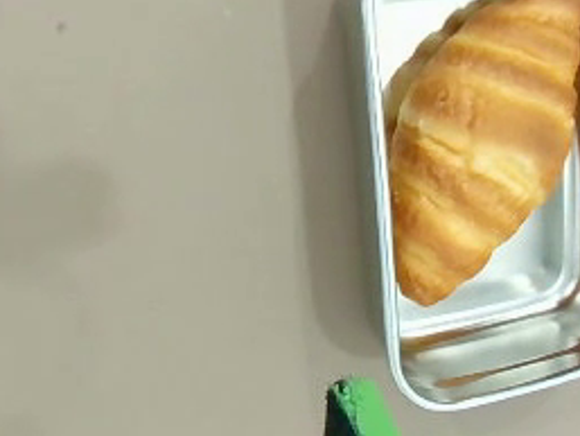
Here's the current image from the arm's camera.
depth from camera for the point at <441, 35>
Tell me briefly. Looks like 33.8 centimeters.
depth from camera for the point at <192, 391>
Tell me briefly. Looks like 36.0 centimeters.
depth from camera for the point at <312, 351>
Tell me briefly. Looks like 36.9 centimeters.
